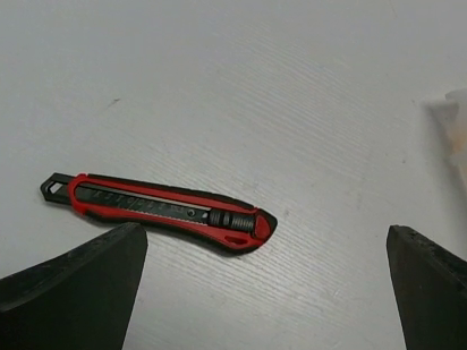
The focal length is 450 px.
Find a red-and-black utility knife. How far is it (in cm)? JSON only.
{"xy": [224, 221], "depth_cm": 31.3}
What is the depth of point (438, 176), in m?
0.400
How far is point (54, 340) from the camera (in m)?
0.094
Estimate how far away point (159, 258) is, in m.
0.314
